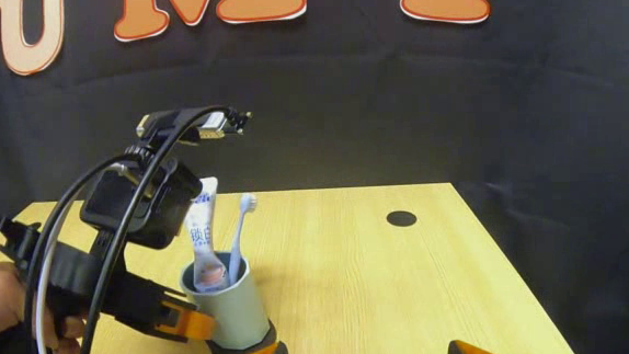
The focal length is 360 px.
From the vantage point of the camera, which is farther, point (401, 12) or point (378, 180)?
point (378, 180)

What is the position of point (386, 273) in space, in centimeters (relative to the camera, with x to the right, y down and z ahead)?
(9.8, 15.2, 46.3)

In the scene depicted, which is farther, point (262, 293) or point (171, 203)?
point (262, 293)

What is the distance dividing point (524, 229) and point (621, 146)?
1.063 feet

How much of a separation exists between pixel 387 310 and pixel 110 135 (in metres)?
0.66

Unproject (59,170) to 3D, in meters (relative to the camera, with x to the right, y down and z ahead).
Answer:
(-0.646, -0.032, 0.714)

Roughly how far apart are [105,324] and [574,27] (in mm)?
939

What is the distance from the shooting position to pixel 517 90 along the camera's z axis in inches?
21.95

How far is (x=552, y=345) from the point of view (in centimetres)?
28.3

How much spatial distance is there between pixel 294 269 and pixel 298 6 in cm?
46.5

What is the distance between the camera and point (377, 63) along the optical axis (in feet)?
1.84

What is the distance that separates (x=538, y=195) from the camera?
2.107ft

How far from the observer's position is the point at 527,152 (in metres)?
0.63

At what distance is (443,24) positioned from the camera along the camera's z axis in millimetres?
509

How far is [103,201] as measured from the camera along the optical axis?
0.736 ft

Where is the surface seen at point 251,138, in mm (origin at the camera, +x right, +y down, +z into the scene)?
(-121, -83, 659)

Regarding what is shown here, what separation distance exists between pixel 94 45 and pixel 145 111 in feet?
0.65

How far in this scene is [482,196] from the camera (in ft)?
2.29

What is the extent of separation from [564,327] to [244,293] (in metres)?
0.84

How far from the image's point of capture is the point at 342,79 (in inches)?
22.95

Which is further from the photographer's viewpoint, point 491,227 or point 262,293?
point 491,227

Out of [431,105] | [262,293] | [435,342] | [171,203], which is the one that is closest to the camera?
[171,203]

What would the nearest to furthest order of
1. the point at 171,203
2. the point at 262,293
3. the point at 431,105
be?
1. the point at 171,203
2. the point at 262,293
3. the point at 431,105
